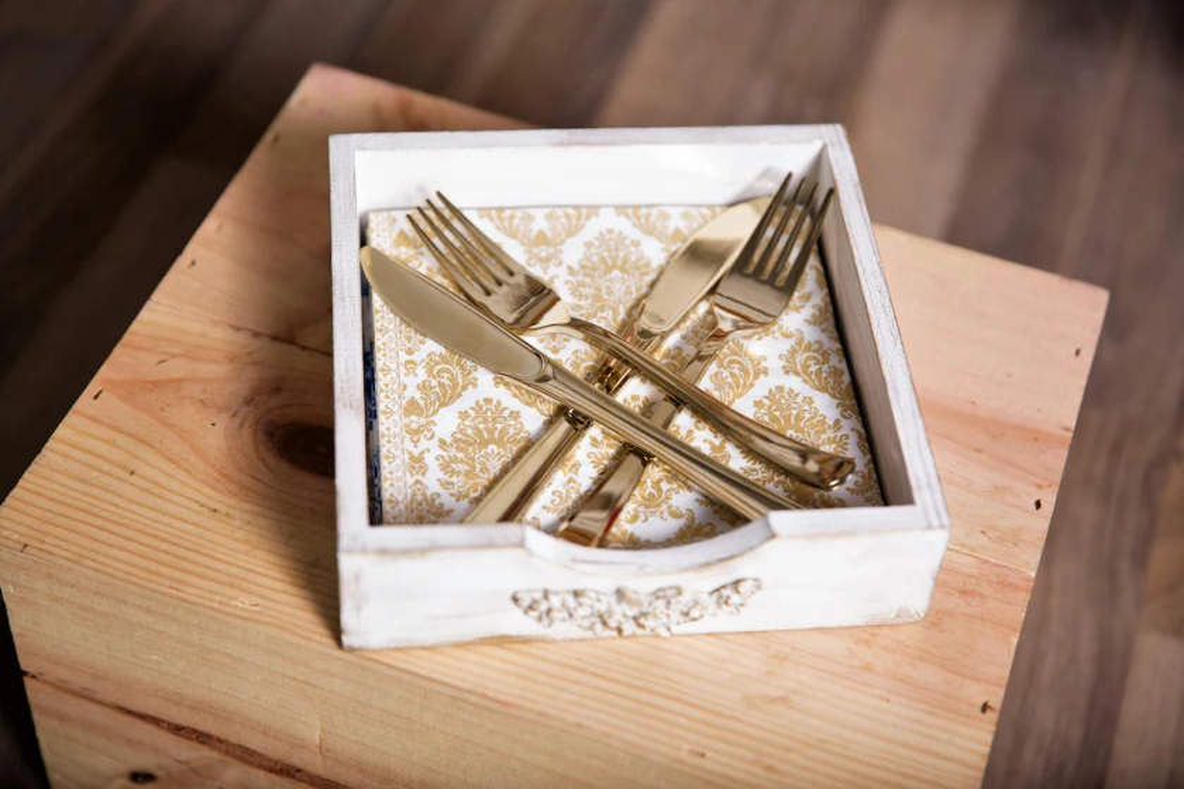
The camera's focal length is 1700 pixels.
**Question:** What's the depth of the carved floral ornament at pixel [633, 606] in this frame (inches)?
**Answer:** about 21.2 inches

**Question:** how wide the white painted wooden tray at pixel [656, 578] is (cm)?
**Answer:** about 18.5 centimetres

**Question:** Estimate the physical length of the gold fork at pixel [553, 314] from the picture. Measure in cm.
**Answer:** about 17.6 centimetres

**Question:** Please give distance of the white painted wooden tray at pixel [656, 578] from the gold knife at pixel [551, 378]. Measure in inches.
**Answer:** about 3.2 inches

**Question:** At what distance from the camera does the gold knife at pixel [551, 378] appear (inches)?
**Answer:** about 22.3 inches

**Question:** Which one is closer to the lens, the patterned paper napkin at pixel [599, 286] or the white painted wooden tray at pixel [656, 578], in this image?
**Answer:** the white painted wooden tray

